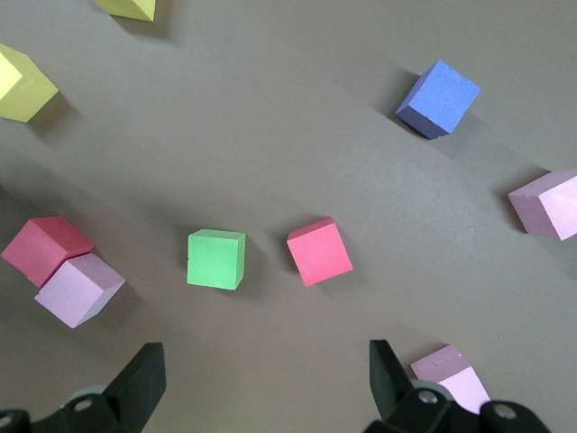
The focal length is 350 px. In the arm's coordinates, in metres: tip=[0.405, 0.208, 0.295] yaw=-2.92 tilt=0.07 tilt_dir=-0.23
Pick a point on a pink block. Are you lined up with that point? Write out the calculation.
Pink block: at (315, 245)
Going straight down, the gripper lands at: (292, 251)
Offset right in the image ≈ 0.028 m
Offset up in the image ≈ 0.007 m
Image right, in the arm's axes = (cos(yaw), sin(yaw)) = (cos(-2.92), sin(-2.92)) = (-0.976, -0.220)
Image up, in the arm's axes = (-sin(yaw), cos(yaw)) = (0.220, -0.976)
Move = offset right · image right + offset up · image up = 0.028 · (-0.976, -0.220) + 0.007 · (0.220, -0.976) = (-0.026, -0.013) m
Goal = tip + move = (0.405, 0.208) + (-0.026, -0.013) = (0.379, 0.195) m
Length of the move = √((-0.026)² + (-0.013)²) = 0.029 m
Lined up (within 0.02 m)? 0.029 ≥ 0.02, so no
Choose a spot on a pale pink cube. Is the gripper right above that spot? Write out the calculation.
Pale pink cube: at (445, 367)
Going straight down, the gripper lands at: (292, 251)
Offset right in the image ≈ 0.188 m
Offset up in the image ≈ -0.150 m
Image right, in the arm's axes = (cos(yaw), sin(yaw)) = (cos(-2.92), sin(-2.92)) = (-0.976, -0.220)
Image up, in the arm's axes = (-sin(yaw), cos(yaw)) = (0.220, -0.976)
Move = offset right · image right + offset up · image up = 0.188 · (-0.976, -0.220) + (-0.150) · (0.220, -0.976) = (-0.216, 0.105) m
Goal = tip + move = (0.405, 0.208) + (-0.216, 0.105) = (0.189, 0.313) m
Length of the move = √((-0.216)² + 0.105²) = 0.240 m
Lined up (within 0.02 m)? 0.240 ≥ 0.02, so no
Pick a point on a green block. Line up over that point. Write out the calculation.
Green block: at (215, 250)
Going straight down, the gripper lands at: (292, 251)
Offset right in the image ≈ -0.090 m
Offset up in the image ≈ 0.003 m
Image right, in the arm's axes = (cos(yaw), sin(yaw)) = (cos(-2.92), sin(-2.92)) = (-0.976, -0.220)
Image up, in the arm's axes = (-sin(yaw), cos(yaw)) = (0.220, -0.976)
Move = offset right · image right + offset up · image up = -0.090 · (-0.976, -0.220) + 0.003 · (0.220, -0.976) = (0.088, 0.017) m
Goal = tip + move = (0.405, 0.208) + (0.088, 0.017) = (0.493, 0.225) m
Length of the move = √(0.088² + 0.017²) = 0.090 m
Lined up to begin with (within 0.02 m)? 0.090 ≥ 0.02, so no
